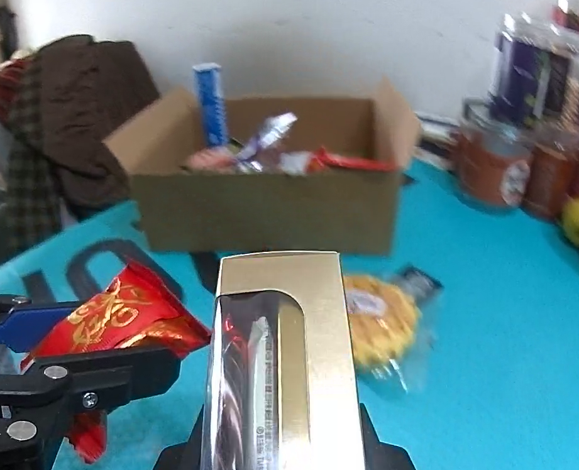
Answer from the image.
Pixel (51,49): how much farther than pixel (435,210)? 306 millimeters
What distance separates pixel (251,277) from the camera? 109 millimeters
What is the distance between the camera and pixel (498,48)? 328 millimeters
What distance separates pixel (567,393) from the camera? 209 millimeters
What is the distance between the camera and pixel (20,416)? 68 millimeters
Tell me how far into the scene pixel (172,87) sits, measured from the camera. 1097 millimeters
